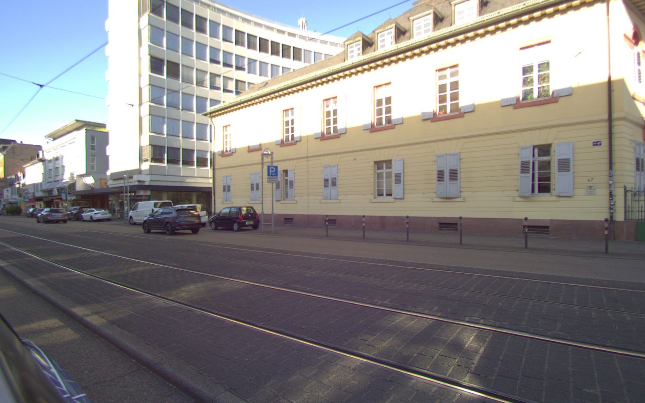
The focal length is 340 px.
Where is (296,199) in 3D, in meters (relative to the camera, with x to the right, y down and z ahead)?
(-1.37, -0.05, 21.96)

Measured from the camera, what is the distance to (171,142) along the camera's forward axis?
126 feet

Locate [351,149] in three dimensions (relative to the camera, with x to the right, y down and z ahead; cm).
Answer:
(195, -280, 1911)

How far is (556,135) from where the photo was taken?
514 inches

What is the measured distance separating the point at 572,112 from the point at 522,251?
6.32m

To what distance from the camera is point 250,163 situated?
24828mm

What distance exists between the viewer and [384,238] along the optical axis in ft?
46.4

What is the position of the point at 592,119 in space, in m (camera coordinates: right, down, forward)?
(10.14, -2.92, 12.35)

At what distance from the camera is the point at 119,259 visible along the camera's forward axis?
359 inches

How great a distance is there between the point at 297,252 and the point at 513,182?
32.6 ft

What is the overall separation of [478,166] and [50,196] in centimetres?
7268

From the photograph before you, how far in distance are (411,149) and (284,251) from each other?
9605mm

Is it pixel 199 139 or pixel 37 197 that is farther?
pixel 37 197

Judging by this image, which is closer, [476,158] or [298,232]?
[476,158]

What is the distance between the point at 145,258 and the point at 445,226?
42.7ft

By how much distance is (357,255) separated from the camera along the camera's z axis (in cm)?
979

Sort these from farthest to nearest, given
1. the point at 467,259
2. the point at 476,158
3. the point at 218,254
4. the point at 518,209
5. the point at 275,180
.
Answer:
the point at 275,180
the point at 476,158
the point at 518,209
the point at 218,254
the point at 467,259

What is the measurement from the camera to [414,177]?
55.1ft

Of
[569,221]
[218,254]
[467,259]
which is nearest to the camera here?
[467,259]

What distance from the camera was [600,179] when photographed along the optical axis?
12.2 metres

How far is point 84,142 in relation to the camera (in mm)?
49436

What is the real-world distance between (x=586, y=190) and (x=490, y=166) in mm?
3413
